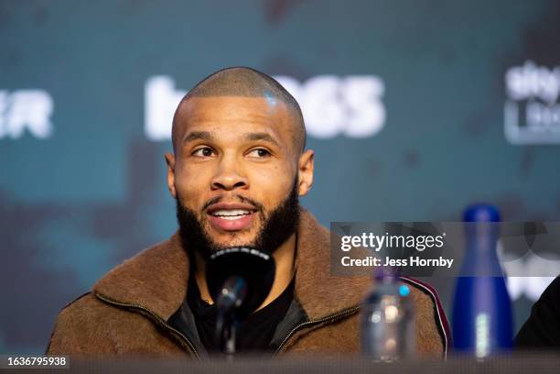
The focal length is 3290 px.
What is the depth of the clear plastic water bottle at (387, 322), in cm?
323.9
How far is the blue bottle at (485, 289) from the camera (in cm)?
346.6
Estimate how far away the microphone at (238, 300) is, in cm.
320.1
